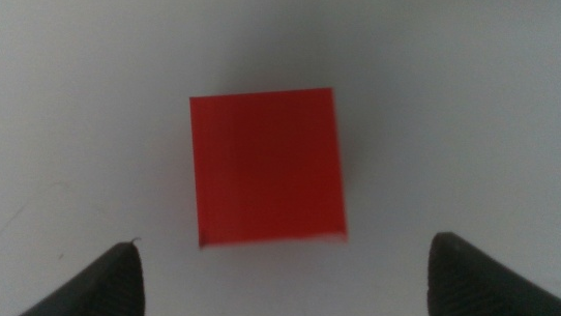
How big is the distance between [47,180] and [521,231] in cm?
21.0

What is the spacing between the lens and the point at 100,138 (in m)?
0.206

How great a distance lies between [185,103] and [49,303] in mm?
133

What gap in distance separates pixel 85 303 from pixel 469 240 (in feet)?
0.570

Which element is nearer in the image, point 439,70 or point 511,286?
point 511,286

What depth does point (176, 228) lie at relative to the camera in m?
0.206

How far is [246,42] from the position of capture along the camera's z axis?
0.693 ft

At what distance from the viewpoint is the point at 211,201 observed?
0.166 m

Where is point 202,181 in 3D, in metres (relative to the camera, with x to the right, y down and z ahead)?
(-0.028, 0.008, 0.166)

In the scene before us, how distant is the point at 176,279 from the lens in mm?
204

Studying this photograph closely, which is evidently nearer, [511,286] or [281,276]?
[511,286]

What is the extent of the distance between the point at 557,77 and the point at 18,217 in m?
0.248

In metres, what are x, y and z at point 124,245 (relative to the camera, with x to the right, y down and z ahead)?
(-0.037, 0.021, 0.111)

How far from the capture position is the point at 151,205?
206mm

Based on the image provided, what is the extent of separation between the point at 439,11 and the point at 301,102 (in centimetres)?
9.3

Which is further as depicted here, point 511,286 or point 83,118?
point 83,118

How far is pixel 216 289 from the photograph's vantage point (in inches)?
8.06

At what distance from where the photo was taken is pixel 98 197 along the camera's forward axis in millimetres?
205

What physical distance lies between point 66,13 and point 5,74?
0.037 meters

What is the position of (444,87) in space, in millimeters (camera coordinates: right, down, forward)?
(75, -32, 214)

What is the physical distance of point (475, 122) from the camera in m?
0.214
